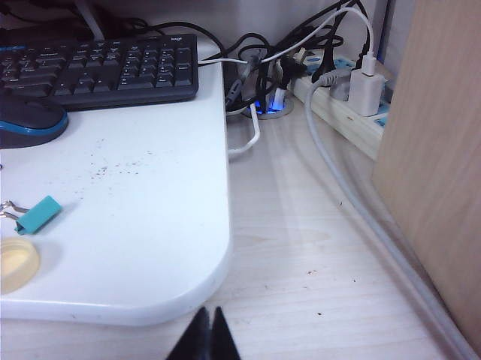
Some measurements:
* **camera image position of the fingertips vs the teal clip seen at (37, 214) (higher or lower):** lower
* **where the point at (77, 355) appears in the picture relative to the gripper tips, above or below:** below
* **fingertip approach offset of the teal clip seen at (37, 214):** 10.9 cm
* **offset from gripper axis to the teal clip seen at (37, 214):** 12.5 cm left and 5.1 cm down
